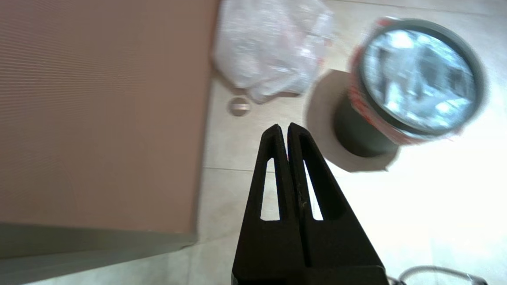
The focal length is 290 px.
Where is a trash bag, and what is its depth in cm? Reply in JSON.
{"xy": [273, 29], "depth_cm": 75.8}
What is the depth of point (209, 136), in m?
0.780
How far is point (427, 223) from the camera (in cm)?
74.6
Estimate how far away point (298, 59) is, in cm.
78.2
